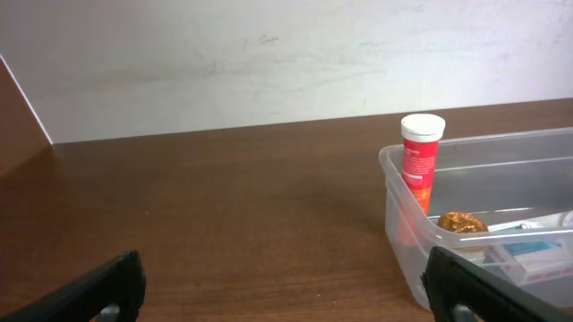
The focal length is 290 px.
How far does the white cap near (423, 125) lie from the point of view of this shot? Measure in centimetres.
Roughly 24 cm
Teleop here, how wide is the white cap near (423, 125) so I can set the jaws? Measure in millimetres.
Roughly 34 mm
